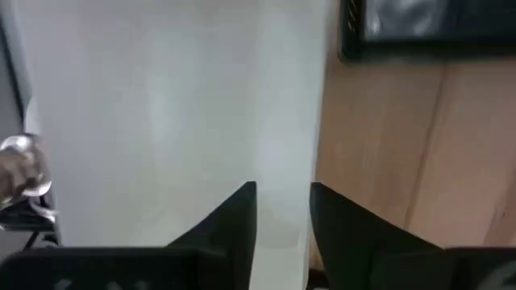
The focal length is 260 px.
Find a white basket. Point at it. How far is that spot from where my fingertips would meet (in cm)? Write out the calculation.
Where the fingertips would meet: at (284, 192), depth ≈ 11.0 cm
White basket: at (162, 121), depth ≈ 20.6 cm
Ahead = object depth - fingertip depth = 20.6 - 11.0 = 9.6 cm
Right of the fingertips ≈ -8.8 cm
Down from the fingertips ≈ -4.0 cm
Straight-line distance = √(ahead² + right² + down²) = √(9.6² + (-8.8)² + (-4.0)²) = 13.6 cm
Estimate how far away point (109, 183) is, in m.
0.223
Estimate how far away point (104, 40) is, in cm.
19.1
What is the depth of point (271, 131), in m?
0.197
